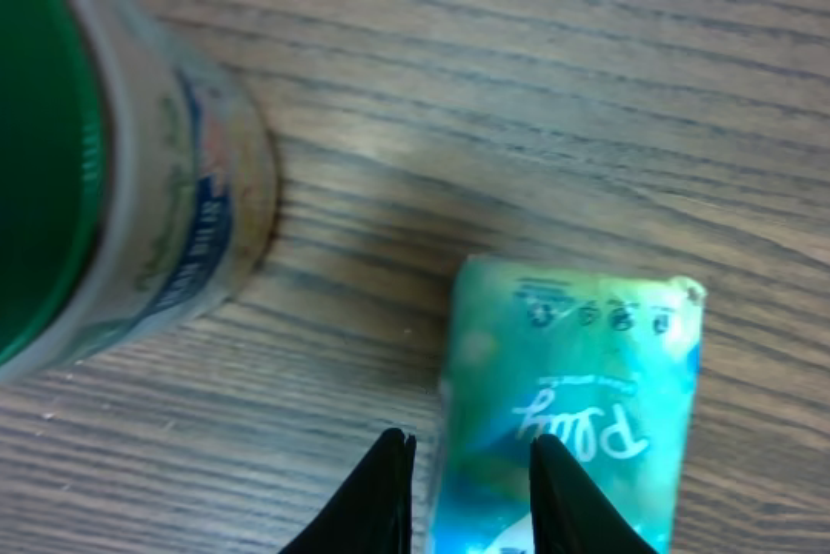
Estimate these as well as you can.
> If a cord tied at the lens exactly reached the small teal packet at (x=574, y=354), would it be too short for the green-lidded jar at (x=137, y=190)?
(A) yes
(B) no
B
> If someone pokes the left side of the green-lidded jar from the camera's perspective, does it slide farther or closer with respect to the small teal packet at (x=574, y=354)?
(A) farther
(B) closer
B
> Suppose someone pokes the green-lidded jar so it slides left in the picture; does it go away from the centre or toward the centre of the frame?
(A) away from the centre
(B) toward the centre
A
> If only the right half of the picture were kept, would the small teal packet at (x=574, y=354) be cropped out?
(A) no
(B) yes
A
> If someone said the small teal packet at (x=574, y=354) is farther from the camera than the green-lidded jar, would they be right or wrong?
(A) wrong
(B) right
B
